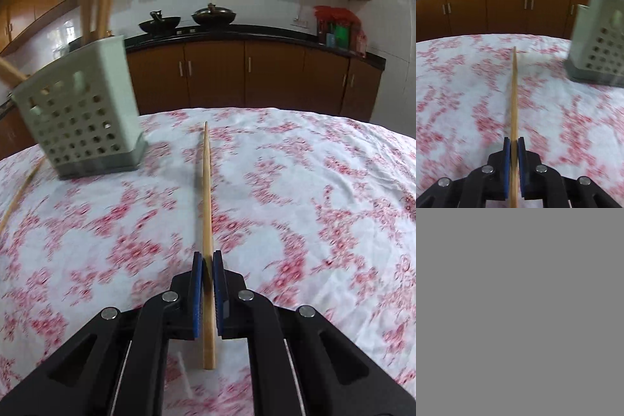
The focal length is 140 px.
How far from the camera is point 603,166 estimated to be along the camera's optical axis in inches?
4.54

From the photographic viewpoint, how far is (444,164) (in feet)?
0.346

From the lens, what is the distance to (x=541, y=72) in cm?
19.8

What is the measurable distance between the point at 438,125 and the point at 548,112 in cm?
12.1

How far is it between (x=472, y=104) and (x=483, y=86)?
0.030 metres

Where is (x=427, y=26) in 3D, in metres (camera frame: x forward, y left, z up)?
(1.026, 0.909, 0.789)

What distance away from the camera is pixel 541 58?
0.224 meters

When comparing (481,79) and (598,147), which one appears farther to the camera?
(481,79)

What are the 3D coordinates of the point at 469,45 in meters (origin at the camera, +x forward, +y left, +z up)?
(0.240, 0.094, 0.113)

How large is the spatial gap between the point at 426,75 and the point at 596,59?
0.250 m

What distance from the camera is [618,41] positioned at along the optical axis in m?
0.137

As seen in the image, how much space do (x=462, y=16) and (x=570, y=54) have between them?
125.4 centimetres

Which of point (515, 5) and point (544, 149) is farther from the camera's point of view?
point (515, 5)

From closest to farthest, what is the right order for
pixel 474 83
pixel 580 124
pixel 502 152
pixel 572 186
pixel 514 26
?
pixel 572 186 < pixel 502 152 < pixel 580 124 < pixel 474 83 < pixel 514 26

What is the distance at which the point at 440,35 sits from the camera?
1.138 m

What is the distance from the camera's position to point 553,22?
1130 millimetres

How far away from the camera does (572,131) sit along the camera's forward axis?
0.140 metres

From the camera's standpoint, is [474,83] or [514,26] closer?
[474,83]

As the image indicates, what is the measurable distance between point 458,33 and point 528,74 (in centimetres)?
131.7

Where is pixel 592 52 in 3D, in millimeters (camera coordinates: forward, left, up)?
(156, -95, 67)

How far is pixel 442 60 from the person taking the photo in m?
0.206

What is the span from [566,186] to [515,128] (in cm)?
7.9

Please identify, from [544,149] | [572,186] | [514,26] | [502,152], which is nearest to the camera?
[572,186]
